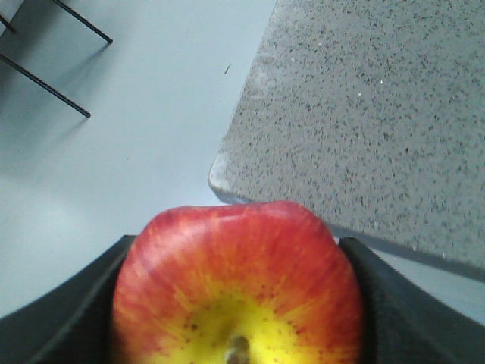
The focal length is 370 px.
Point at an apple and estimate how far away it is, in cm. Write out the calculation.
Pixel: (250, 283)
Opposite edges: (117, 282), (356, 282)
Size in the image = 356 - 117 = 239 px
Real size ≈ 5.8 cm
Depth = focal length · real size / size in the image = 370 · 5.8 / 239 = 9.0 cm
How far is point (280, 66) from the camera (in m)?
0.345
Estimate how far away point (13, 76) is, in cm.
159.8
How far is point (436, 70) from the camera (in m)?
0.318
